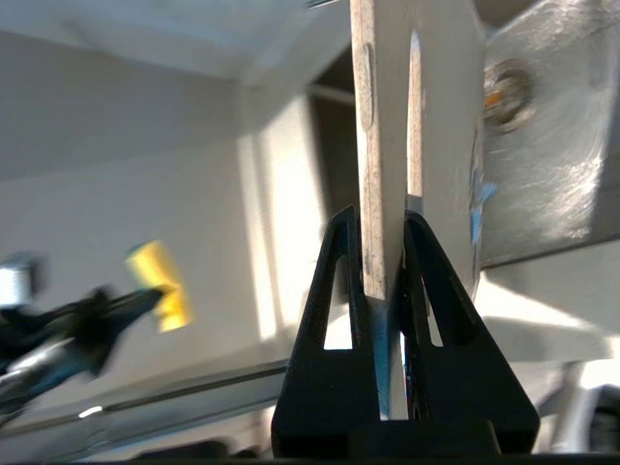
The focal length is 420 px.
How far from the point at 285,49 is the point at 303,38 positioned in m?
0.051

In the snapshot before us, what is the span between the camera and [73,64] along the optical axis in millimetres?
751

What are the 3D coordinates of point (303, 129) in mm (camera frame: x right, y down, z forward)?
(-11, -203, 823)

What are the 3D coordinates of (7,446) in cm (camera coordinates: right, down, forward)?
(-41.0, 29.1, 58.8)

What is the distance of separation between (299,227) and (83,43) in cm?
48.8

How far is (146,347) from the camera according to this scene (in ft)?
2.383

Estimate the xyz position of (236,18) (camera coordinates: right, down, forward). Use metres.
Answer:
(-0.119, -0.346, 0.681)

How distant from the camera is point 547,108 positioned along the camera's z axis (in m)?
0.596

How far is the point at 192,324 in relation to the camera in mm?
782

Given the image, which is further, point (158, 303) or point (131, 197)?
point (131, 197)

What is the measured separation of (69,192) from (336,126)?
47.4cm

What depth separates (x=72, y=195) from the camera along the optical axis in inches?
27.90

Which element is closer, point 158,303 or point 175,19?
point 158,303

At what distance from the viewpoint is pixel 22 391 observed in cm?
42.3

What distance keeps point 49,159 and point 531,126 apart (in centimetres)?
76.3

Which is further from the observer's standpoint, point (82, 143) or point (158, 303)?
point (82, 143)

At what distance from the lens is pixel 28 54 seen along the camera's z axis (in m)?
0.711

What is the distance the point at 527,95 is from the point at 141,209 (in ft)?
2.195

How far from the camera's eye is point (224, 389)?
0.777m

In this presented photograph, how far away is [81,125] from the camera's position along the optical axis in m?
0.741

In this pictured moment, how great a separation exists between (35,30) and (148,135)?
22.6cm
